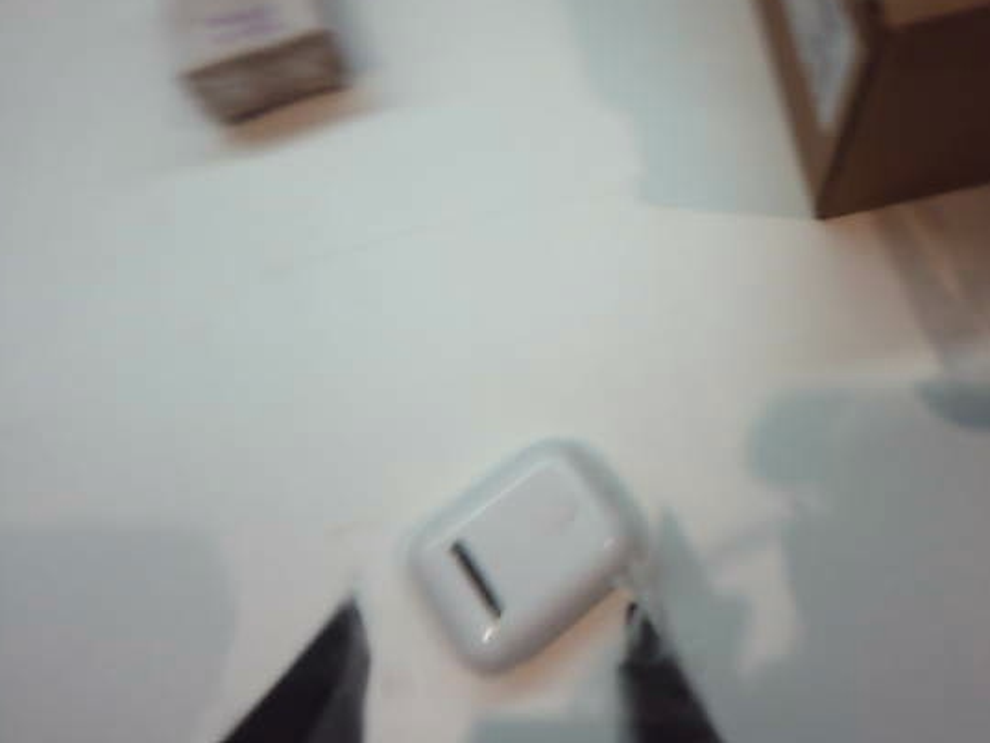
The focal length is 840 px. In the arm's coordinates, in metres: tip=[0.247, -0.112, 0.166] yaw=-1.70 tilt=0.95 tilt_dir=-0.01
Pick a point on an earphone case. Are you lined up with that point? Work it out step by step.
Earphone case: pixel (521, 553)
Going straight down, the gripper lands at: (617, 672)
Gap right in the image ~ -0.024 m
Gap up in the image ~ 0.027 m
Image right, in the arm's axes = (cos(yaw), sin(yaw)) = (cos(-1.70), sin(-1.70)) = (-0.129, -0.992)
Image up, in the arm's axes = (-sin(yaw), cos(yaw)) = (0.992, -0.129)
Move = gap right * image right + gap up * image up = -0.024 * (-0.129, -0.992) + 0.027 * (0.992, -0.129) = (0.030, 0.020) m
Goal = tip + move = (0.247, -0.112) + (0.030, 0.020) = (0.277, -0.092) m
Length of the move = sqrt(0.030**2 + 0.020**2) = 0.036 m
Lined up (within 0.02 m)? 0.036 >= 0.02, so no
